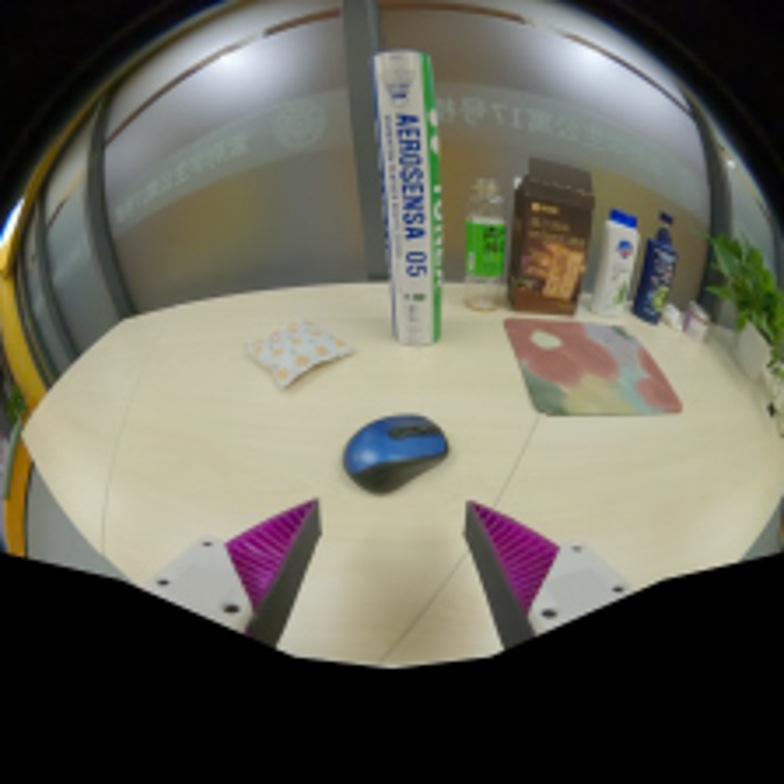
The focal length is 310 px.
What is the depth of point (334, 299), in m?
0.53
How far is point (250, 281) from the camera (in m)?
0.70
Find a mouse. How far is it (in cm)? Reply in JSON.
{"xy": [386, 453], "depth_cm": 23.8}
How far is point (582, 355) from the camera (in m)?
0.36
